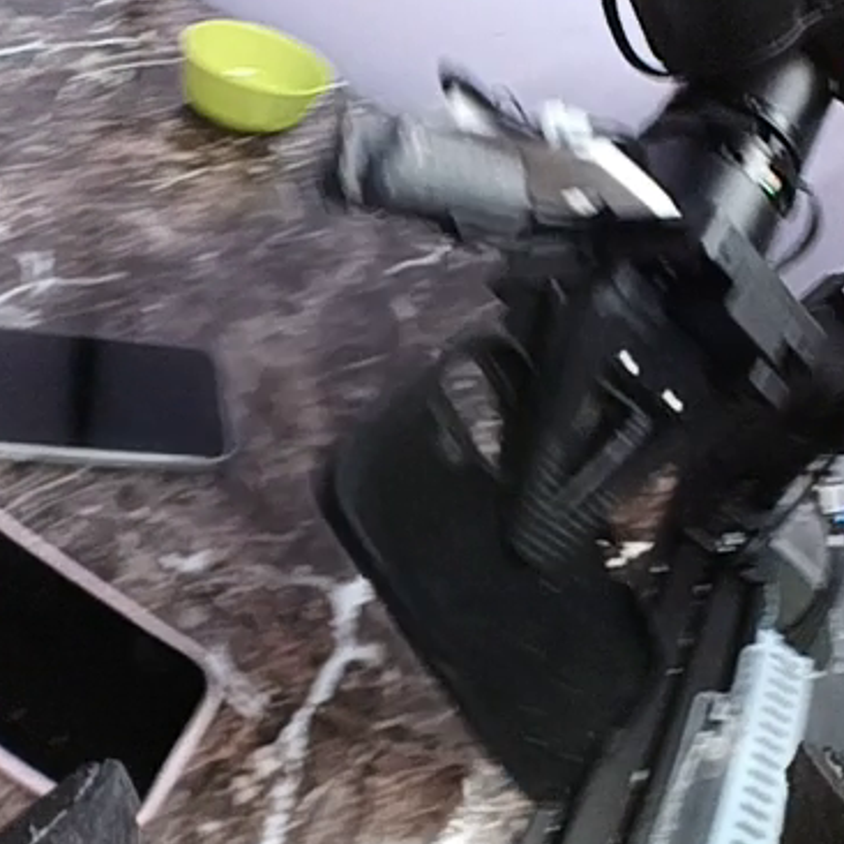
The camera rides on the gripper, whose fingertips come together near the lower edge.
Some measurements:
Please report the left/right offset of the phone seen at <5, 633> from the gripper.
Left: 15.3 centimeters

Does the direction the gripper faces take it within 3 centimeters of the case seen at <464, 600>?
No

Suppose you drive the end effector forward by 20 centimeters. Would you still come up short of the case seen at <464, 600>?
No

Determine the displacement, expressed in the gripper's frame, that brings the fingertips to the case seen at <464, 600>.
Right: 0.3 centimeters, down: 5.6 centimeters and forward: 11.5 centimeters

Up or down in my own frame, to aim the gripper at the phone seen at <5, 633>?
Down

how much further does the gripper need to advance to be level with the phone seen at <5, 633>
11.7 centimeters

